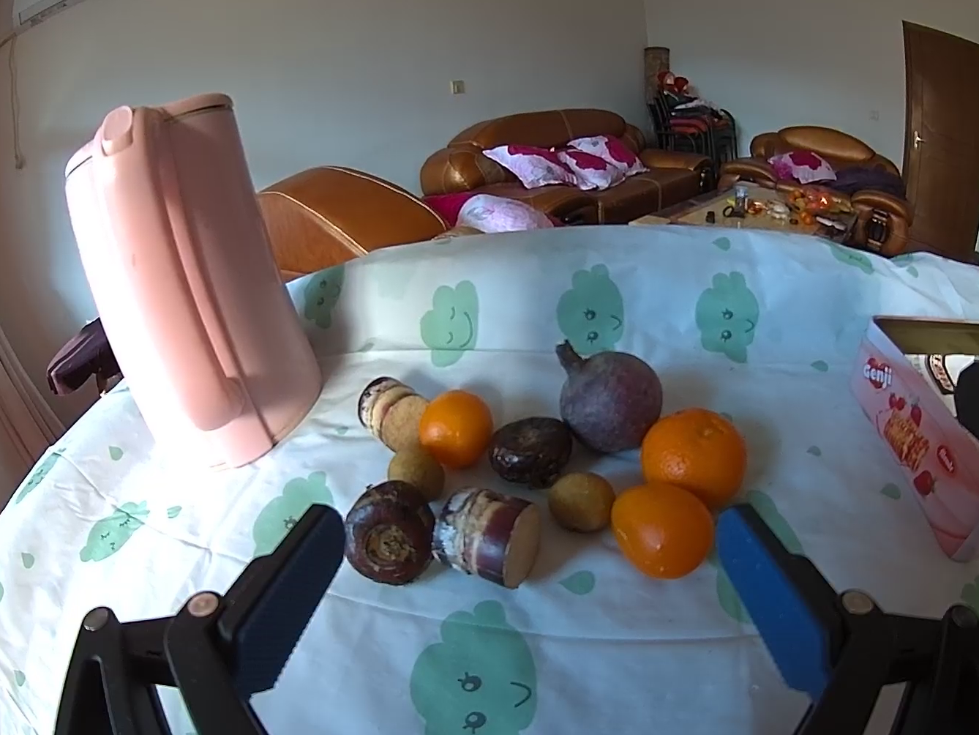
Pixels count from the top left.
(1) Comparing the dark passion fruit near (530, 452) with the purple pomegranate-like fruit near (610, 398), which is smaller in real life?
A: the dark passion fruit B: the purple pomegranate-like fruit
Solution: A
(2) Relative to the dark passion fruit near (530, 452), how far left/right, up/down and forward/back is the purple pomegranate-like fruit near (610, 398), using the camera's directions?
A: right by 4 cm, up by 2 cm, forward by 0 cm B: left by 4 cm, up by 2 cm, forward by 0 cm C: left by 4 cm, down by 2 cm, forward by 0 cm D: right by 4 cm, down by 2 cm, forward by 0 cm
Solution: A
